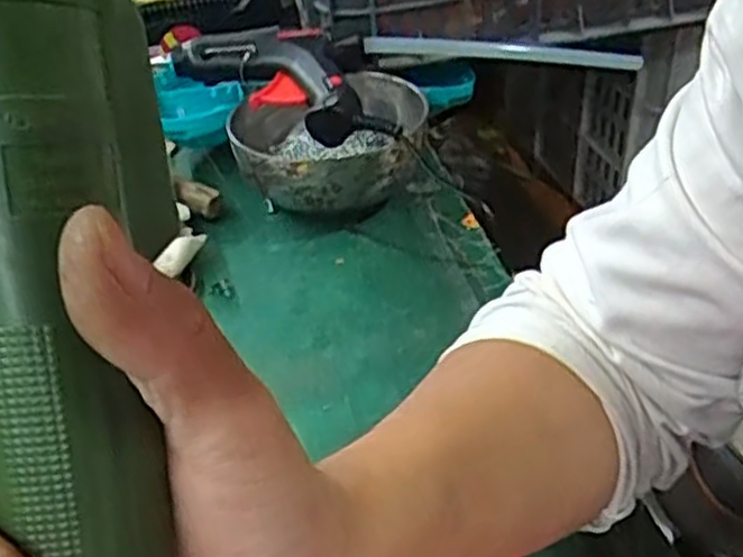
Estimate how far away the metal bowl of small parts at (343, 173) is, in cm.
62.6
